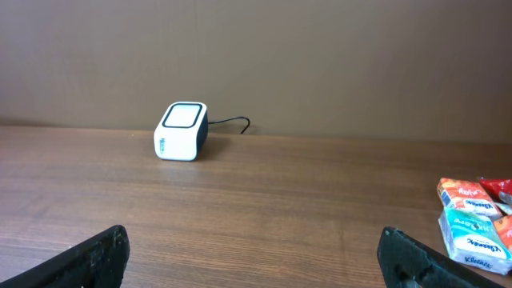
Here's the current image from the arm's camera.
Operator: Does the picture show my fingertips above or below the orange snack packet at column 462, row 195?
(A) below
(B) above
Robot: A
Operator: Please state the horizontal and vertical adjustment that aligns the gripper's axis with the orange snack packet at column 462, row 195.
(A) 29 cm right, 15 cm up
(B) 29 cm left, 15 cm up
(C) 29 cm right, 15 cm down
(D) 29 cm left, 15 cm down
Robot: C
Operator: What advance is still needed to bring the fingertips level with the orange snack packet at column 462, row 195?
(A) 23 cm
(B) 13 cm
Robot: A
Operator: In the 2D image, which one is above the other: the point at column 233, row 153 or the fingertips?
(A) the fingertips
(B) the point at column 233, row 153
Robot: B
